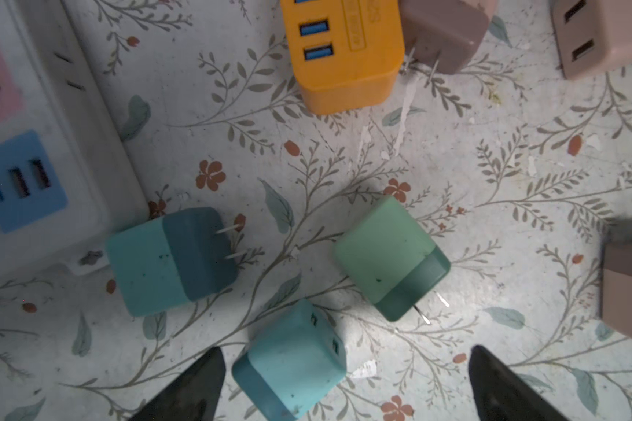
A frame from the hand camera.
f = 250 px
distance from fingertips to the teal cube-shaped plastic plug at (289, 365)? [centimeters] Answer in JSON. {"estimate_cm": 3.6}
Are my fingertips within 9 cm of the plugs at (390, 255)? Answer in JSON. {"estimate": true}
